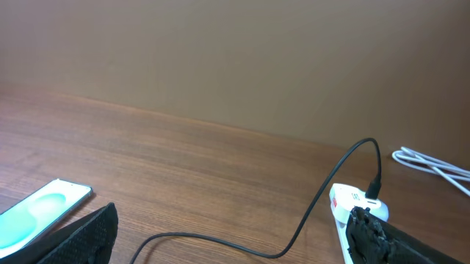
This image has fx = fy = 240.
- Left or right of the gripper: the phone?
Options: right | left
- left
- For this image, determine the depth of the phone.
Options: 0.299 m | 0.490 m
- 0.299 m
